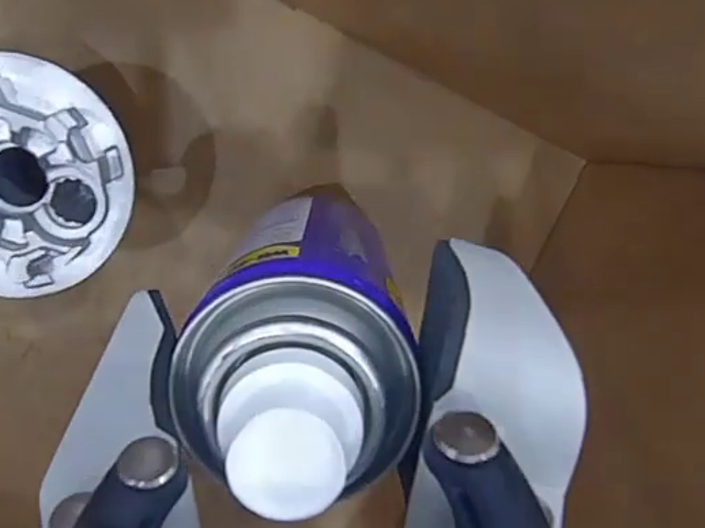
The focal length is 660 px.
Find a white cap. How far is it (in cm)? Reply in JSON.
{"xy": [293, 408], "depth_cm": 8.9}
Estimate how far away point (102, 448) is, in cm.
9.5
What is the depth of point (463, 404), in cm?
9.2
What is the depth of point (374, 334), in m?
0.10
